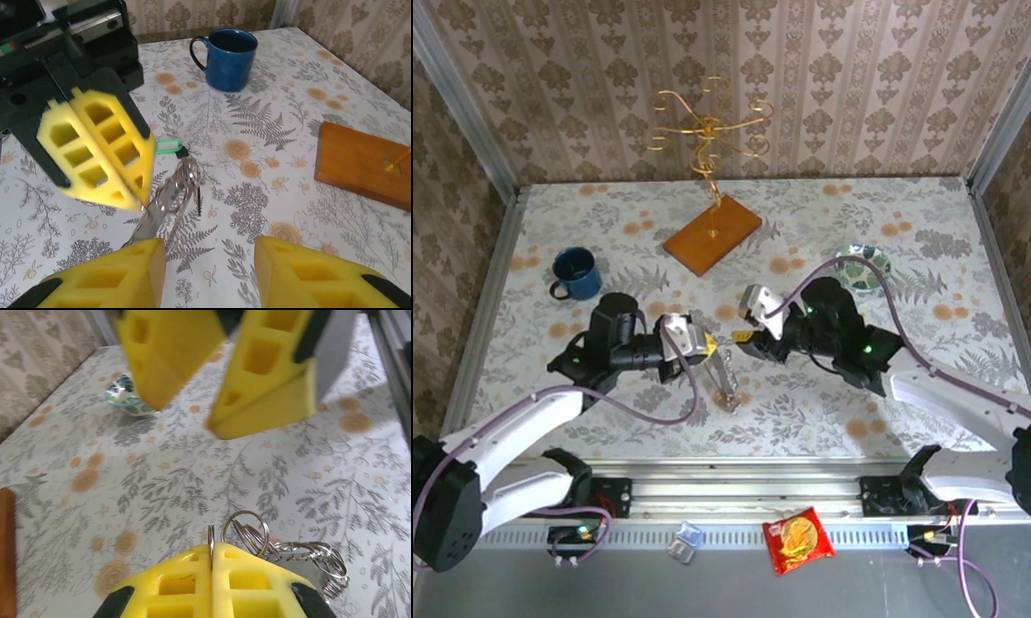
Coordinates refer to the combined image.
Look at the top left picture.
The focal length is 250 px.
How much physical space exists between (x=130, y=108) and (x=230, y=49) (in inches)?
16.10

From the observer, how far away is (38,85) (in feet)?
0.364

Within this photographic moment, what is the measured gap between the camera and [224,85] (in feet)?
1.520

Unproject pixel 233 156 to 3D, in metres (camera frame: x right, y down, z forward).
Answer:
(0.040, 0.005, 0.379)

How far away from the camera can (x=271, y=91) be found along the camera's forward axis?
49.6 cm

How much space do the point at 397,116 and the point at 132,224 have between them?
0.523 meters

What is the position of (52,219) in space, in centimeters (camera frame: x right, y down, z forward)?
(-18.2, 7.7, 29.1)

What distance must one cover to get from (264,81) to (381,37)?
10.60 inches

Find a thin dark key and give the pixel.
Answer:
(199, 200)

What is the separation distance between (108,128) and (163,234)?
20.3 cm

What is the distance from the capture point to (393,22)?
500 millimetres

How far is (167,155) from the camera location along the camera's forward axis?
1.206 ft

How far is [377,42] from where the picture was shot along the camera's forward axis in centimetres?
53.6

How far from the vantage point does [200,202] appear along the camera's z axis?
12.79 inches

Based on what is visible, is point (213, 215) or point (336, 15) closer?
point (213, 215)

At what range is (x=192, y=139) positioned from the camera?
393 mm

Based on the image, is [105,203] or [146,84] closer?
[105,203]

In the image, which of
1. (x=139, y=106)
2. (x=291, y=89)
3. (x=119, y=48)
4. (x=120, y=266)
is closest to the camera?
(x=120, y=266)
